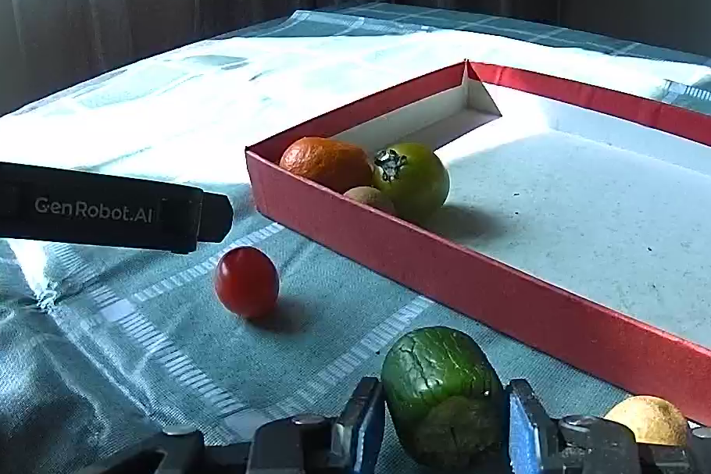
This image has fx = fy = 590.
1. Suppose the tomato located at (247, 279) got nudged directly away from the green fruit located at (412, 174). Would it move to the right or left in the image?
left
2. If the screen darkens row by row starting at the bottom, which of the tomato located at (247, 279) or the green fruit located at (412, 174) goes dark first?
the tomato
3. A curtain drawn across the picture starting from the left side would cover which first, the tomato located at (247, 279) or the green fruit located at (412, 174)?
the tomato
